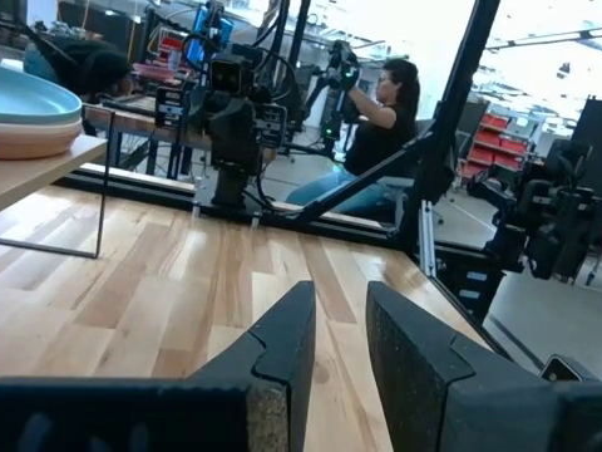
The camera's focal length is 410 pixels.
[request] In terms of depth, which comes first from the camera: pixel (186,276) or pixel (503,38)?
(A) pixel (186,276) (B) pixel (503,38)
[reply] A
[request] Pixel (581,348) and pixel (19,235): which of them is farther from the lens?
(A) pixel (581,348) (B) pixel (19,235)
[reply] A
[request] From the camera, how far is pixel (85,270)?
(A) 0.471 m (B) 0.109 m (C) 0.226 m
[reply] A
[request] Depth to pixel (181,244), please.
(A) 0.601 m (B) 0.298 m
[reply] A
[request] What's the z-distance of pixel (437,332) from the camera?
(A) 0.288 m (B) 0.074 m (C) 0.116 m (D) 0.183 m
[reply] B
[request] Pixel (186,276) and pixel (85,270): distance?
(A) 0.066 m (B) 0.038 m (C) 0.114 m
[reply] C
